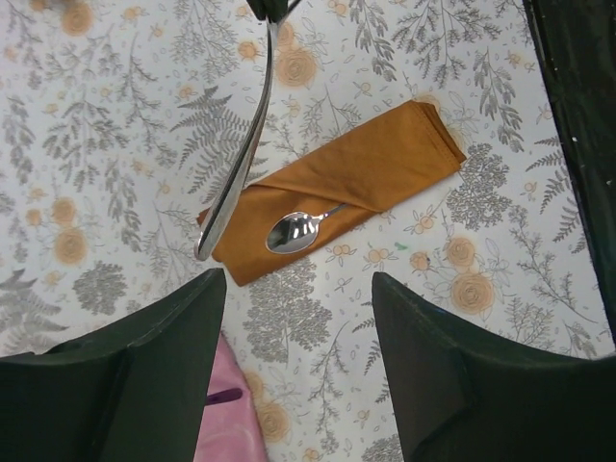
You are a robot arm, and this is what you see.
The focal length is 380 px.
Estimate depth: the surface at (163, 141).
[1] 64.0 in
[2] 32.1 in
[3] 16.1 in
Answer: 3
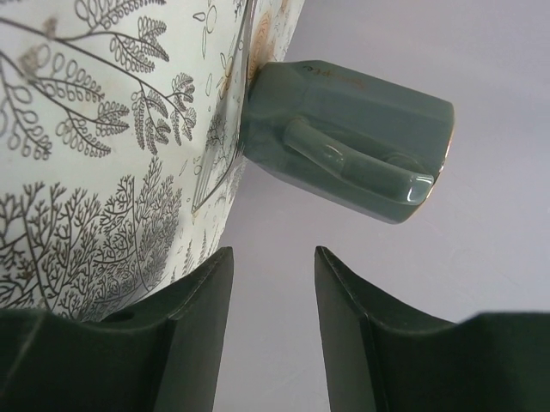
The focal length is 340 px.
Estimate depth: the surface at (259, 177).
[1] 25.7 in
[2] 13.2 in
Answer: 2
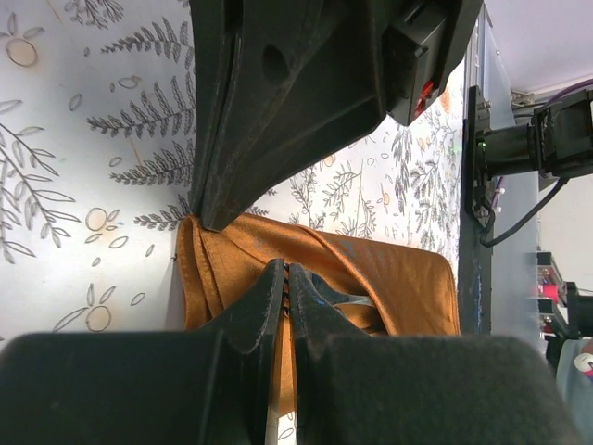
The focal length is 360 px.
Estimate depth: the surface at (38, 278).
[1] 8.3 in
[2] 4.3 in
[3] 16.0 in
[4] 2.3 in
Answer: 2
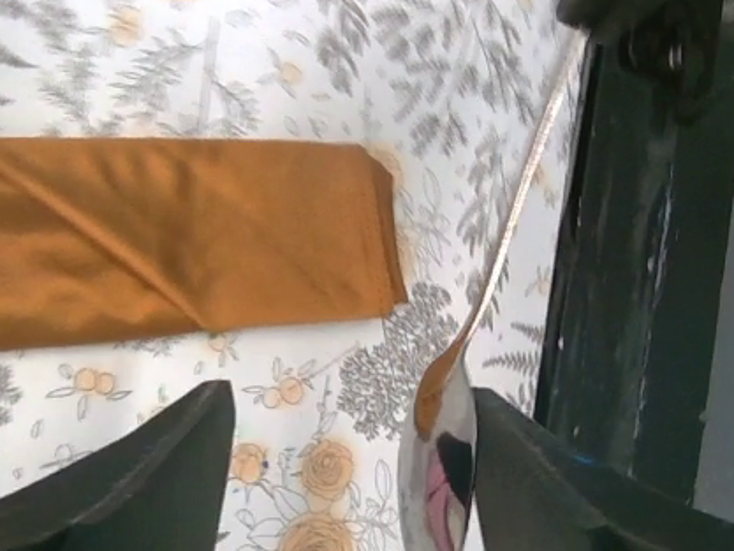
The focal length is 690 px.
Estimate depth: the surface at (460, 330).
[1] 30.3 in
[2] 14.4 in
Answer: 2
